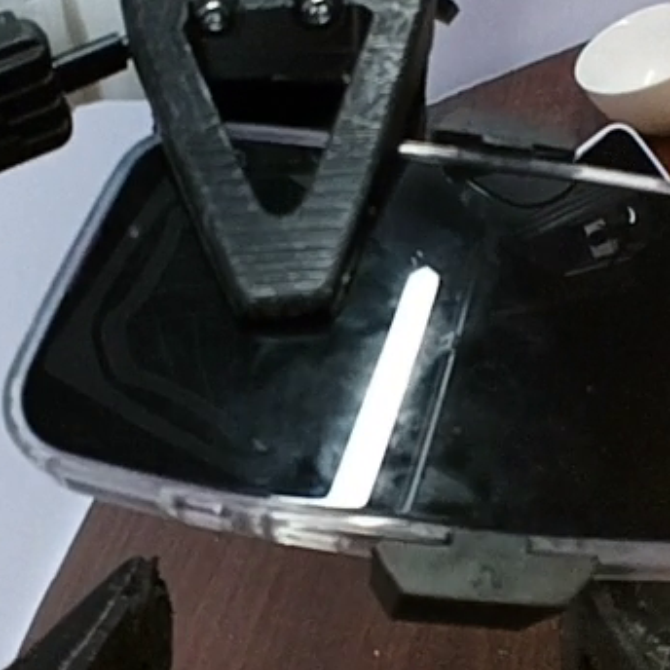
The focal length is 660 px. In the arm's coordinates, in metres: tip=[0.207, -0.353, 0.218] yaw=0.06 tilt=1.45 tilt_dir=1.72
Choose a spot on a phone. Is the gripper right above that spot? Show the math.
Phone: at (620, 369)
Going straight down, the gripper lands at: (365, 595)
Error right in the image ≈ 0.048 m
Error up in the image ≈ 0.021 m
Image right, in the arm's axes = (cos(yaw), sin(yaw)) = (cos(0.06), sin(0.06)) = (0.998, 0.060)
Image up, in the arm's axes = (-sin(yaw), cos(yaw)) = (-0.060, 0.998)
Move = error right × image right + error up × image up = 0.048 × (0.998, 0.060) + 0.021 × (-0.060, 0.998) = (0.047, 0.024) m
New position = tip + move = (0.207, -0.353) + (0.047, 0.024) = (0.254, -0.329) m
Length of the move = √(0.047² + 0.024²) = 0.053 m
Lined up (within 0.02 m)? 0.053 ≥ 0.02, so no
